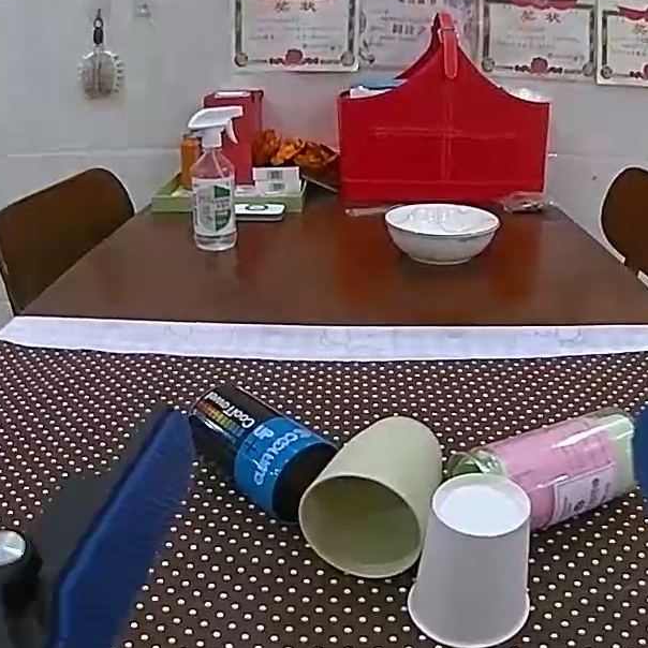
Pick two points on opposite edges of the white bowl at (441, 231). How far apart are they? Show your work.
Physical size ≈ 15.2 cm
Opposite edges: (388, 234), (495, 234)
Size in the image = 495 - 388 = 107 px
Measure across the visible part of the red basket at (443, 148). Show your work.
Physical size ≈ 42.6 cm
Opposite edges: (335, 111), (550, 111)
Size in the image = 550 - 335 = 215 px
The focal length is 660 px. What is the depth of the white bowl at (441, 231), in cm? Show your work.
Distance = focal length × physical size / size in the image = 660 × 15.2 / 107 = 93.8 cm
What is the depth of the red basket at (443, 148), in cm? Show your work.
Distance = focal length × physical size / size in the image = 660 × 42.6 / 215 = 130.8 cm
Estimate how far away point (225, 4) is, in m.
1.361
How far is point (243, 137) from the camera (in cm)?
130.0
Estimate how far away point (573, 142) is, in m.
1.504
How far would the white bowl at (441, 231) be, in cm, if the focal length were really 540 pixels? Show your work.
Distance = focal length × physical size / size in the image = 540 × 15.2 / 107 = 76.7 cm
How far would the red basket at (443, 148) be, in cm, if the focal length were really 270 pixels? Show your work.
Distance = focal length × physical size / size in the image = 270 × 42.6 / 215 = 53.5 cm
